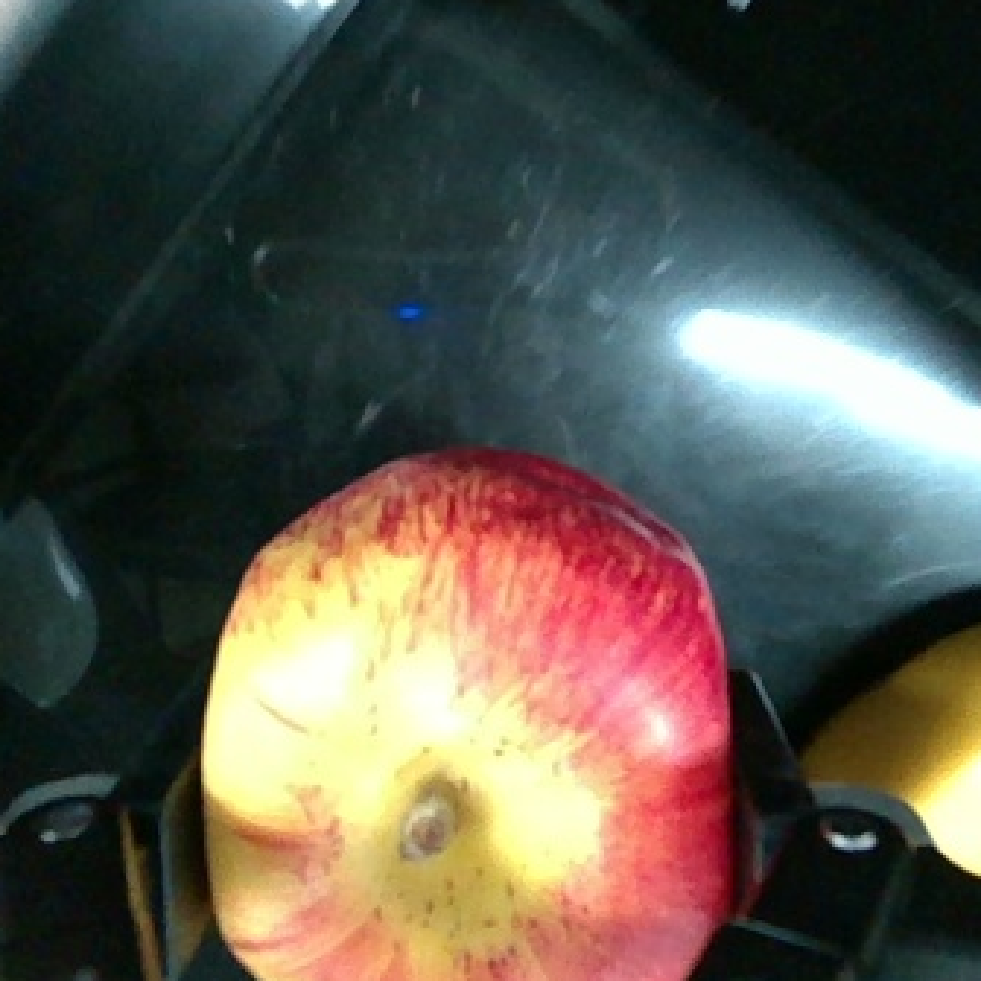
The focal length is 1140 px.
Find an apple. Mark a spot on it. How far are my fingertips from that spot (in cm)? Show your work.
Where the fingertips would meet: at (478, 761), depth: about 16.4 cm
Apple: at (471, 810), depth: about 12.8 cm
Forward = object depth - fingertip depth = 12.8 - 16.4 = -3.6 cm
Right of the fingertips: about 0.2 cm
Down from the fingertips: about -0.8 cm
Distance = sqrt(forward^2 + right^2 + down^2) = sqrt((-3.6)^2 + 0.2^2 + (-0.8)^2) = 3.7 cm
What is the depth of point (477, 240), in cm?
23.0
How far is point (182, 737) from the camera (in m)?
0.142
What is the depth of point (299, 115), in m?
0.225
